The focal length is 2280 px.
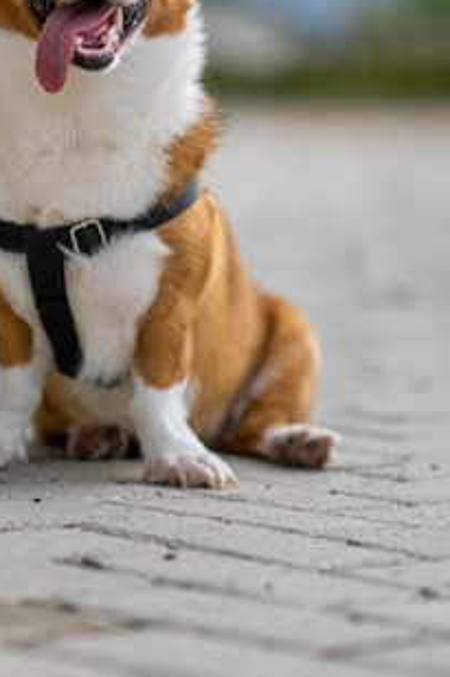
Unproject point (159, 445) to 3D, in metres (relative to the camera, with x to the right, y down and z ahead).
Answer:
(-0.12, 0.20, 4.22)

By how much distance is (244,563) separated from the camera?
336 centimetres

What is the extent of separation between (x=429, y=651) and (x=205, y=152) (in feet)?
5.89

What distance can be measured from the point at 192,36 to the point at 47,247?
1.79ft

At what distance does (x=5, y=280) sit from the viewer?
429cm

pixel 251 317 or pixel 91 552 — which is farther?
pixel 251 317

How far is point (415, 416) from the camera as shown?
512 centimetres

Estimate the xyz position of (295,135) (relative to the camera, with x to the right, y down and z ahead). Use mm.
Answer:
(652, -1884, 21159)

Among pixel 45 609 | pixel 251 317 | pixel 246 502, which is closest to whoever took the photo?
pixel 45 609

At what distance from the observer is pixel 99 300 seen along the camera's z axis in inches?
167

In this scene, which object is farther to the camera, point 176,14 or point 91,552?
point 176,14

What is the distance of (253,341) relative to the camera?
4693 mm

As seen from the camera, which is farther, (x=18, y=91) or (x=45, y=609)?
(x=18, y=91)

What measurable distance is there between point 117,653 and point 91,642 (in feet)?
0.20

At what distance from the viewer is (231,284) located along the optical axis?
4.63 m

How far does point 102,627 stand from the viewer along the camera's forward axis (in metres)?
2.91

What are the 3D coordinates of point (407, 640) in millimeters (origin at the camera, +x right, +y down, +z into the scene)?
(227, 376, 2876)

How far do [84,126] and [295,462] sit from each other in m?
0.78

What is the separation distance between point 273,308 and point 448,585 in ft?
5.50

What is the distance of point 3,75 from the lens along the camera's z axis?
4.37m

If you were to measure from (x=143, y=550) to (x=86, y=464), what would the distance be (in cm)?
100

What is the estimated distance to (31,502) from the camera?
391 centimetres

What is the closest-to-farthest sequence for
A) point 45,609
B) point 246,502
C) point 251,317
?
point 45,609, point 246,502, point 251,317
